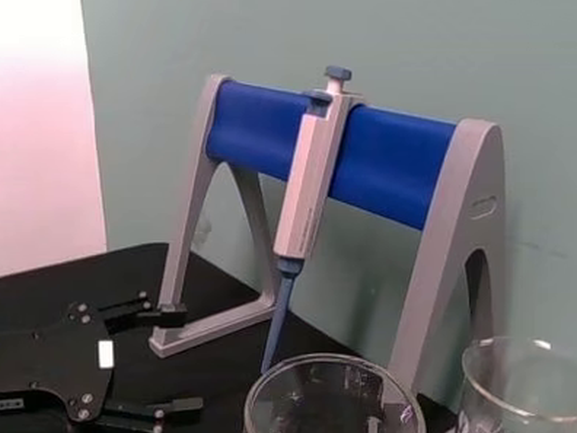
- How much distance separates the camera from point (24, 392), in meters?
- 0.323 meters.
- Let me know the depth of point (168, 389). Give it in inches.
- 20.6 inches.
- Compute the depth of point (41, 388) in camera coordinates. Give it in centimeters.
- 32.5 centimeters.
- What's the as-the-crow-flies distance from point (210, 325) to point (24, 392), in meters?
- 0.297 meters.
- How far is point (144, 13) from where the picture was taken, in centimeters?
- 81.5 centimeters.
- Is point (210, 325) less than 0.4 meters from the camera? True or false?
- False.
